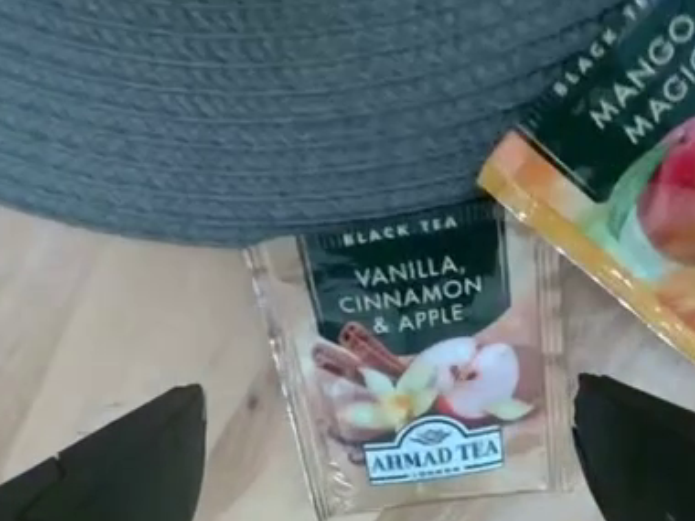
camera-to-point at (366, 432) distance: 148mm
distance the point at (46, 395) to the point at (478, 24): 134mm
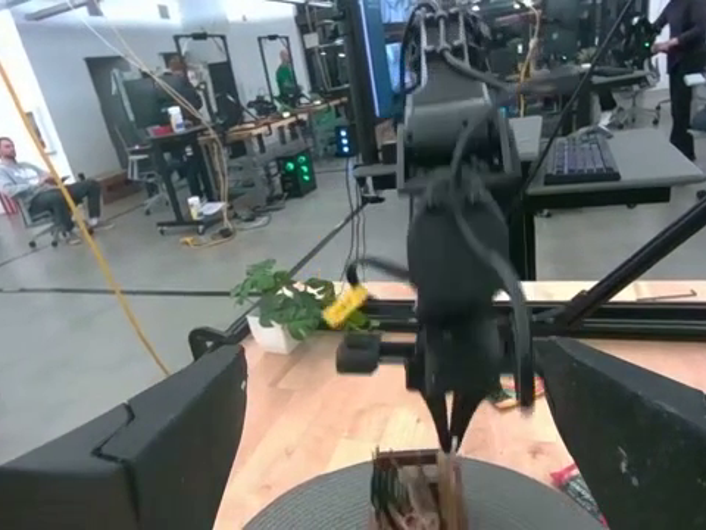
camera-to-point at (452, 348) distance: 305mm
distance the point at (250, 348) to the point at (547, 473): 479mm
